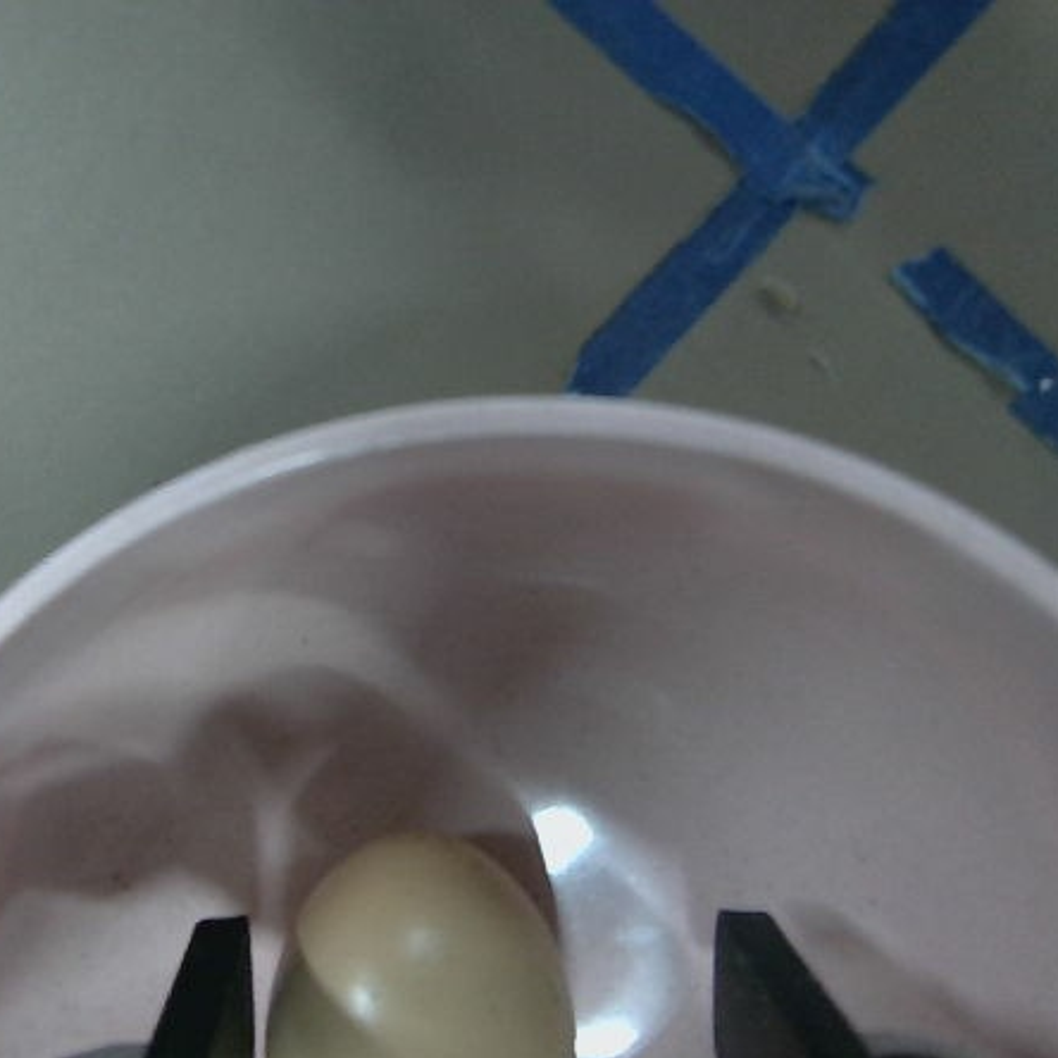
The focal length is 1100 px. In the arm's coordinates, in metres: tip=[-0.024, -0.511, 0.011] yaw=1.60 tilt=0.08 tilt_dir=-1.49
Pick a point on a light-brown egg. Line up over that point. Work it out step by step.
Light-brown egg: pixel (415, 1013)
Where the gripper would land: (478, 971)
Gap right in the picture ≈ -0.008 m
Gap up in the picture ≈ 0.006 m (as if seen from straight overhead; perspective puts the point's pixel below the landing spot)
Picture right, in the arm's axes = (cos(yaw), sin(yaw)) = (cos(1.60), sin(1.60)) = (-0.029, 1.000)
Picture up, in the arm's axes = (-sin(yaw), cos(yaw)) = (-1.000, -0.029)
Move = gap right * picture right + gap up * picture up = -0.008 * (-0.029, 1.000) + 0.006 * (-1.000, -0.029) = (-0.006, -0.008) m
Target = tip + move = (-0.024, -0.511) + (-0.006, -0.008) = (-0.030, -0.519) m
Distance to move = sqrt((-0.006)^2 + (-0.008)^2) = 0.010 m
Lined up already (within 0.02 m)? 0.010 < 0.02, so yes
